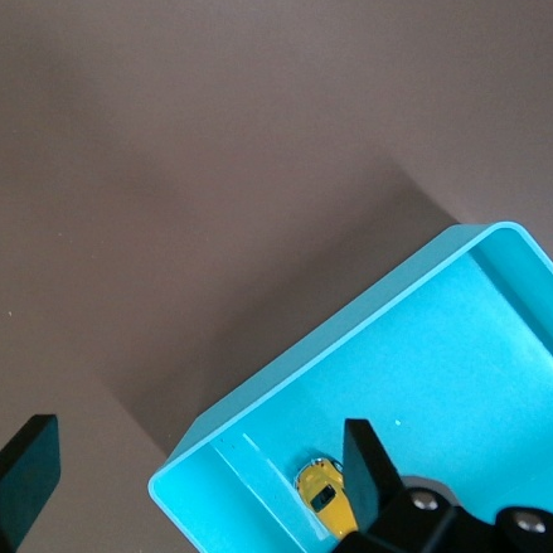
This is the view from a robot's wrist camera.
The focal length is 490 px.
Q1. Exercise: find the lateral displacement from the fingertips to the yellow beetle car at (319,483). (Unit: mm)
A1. 85 mm to the right

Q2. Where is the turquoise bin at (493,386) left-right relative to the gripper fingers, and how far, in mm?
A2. 230 mm to the right

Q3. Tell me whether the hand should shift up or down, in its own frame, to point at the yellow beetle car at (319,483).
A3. down

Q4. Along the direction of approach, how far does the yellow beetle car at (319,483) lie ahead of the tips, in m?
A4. 0.244 m

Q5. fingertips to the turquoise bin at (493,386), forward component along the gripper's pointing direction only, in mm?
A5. 238 mm

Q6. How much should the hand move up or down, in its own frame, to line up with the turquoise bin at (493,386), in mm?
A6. 82 mm down

